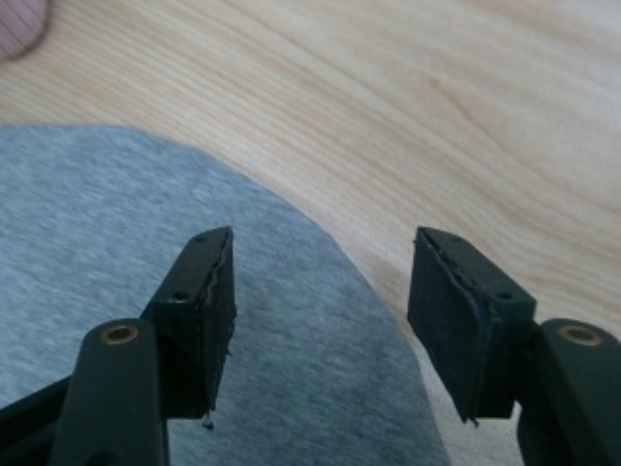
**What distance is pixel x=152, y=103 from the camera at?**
0.139m

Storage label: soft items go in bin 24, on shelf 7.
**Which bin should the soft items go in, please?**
The soft items should go in bin 24.

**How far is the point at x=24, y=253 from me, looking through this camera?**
0.119m

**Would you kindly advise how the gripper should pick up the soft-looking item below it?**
Please pinch a fold of the material gently near its edge and lift slowly so that it doesn't snag or stretch.

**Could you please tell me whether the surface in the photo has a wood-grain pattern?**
Yes, the surface has a light wood-grain pattern.

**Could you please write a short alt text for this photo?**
Two dark gripper fingers hover over the curved edge of a piece of heathered material on a pale tabletop.

